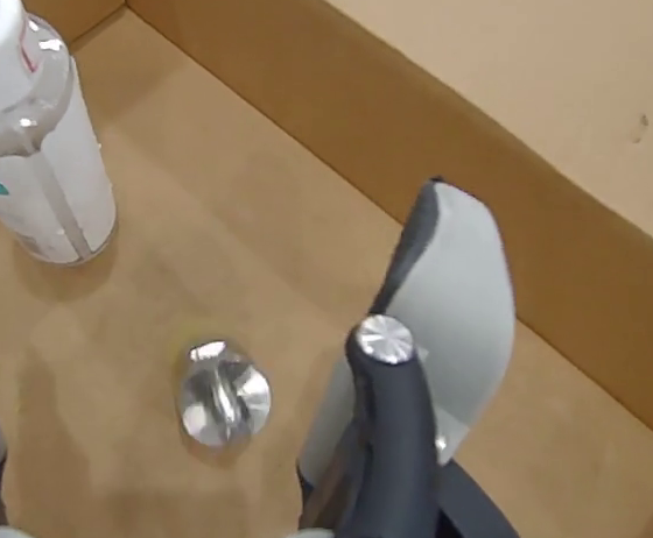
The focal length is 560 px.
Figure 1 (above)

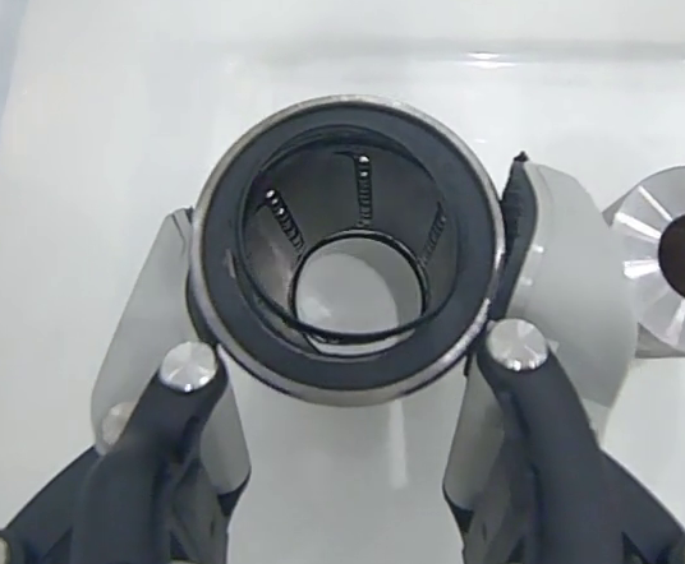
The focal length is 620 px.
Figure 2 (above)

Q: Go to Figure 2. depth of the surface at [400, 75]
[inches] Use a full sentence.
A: The camera depth at the surface at [400, 75] is 7.1 in.
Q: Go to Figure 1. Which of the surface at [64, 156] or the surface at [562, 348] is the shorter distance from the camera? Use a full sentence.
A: Measured from the camera, the closer of the surface at [64, 156] and the surface at [562, 348] is the surface at [64, 156].
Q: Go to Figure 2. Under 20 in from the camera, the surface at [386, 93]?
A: Yes
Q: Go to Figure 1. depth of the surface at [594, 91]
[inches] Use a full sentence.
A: The estimated depth of the surface at [594, 91] from the camera is 7.9 in.
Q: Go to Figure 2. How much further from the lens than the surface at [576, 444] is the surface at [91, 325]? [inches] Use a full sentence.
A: The surface at [91, 325] is farther from the camera than the surface at [576, 444] by 3.9 in.
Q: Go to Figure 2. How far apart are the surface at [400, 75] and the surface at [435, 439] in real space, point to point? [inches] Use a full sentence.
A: Measured in 3D, the distance from the surface at [400, 75] to the surface at [435, 439] is 4.2 in.
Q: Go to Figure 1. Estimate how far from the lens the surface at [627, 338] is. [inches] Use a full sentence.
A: From where the picture was taken, the surface at [627, 338] is about 7.9 in away.
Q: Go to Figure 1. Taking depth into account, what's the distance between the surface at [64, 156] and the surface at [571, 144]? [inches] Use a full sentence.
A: The 3D distance between the surface at [64, 156] and the surface at [571, 144] comes to 5.6 in.
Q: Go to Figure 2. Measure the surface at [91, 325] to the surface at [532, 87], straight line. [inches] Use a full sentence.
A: The surface at [91, 325] and the surface at [532, 87] are 5.7 in apart.
